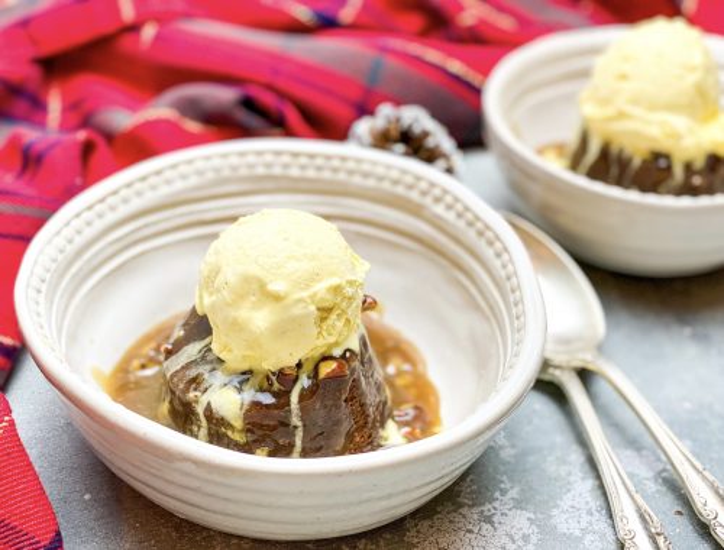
Question: Need the closer of the pine cone at 409,135 and the dark brown pudding cake at 274,401 to the camera.
Answer: the dark brown pudding cake

Question: Need the closer of the scoop of vanilla ice cream at 280,290 and the spoon bowl at 562,294 to the camera.
Answer: the scoop of vanilla ice cream

Question: How far does the white ceramic bowl at 411,278 lie from the point of view of this shot?
Answer: approximately 529 mm

